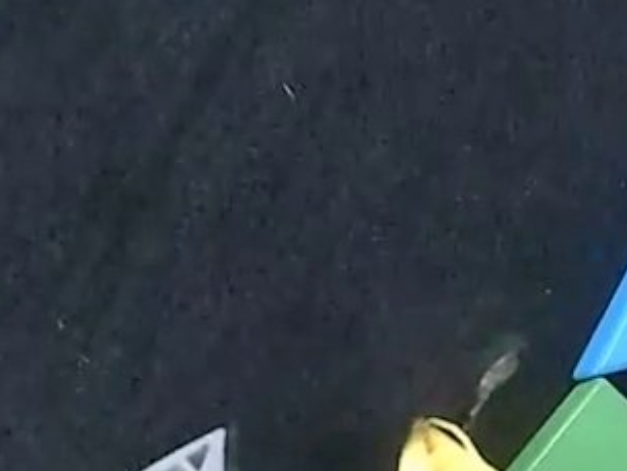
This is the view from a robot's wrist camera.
Pixel (35, 319) is how far from the camera, in m?
=> 0.148 meters
How far is pixel (344, 251) located from pixel (272, 295), in m?
=> 0.015 meters
distance from camera to pixel (262, 412), in m?
=> 0.150 meters
How far are pixel (387, 305) and pixel (262, 412) from each other, in m?
=> 0.028 meters
Distance of pixel (272, 295) from the lens, in m?
=> 0.156 meters
the depth at pixel (299, 83), in m?
=> 0.166 meters
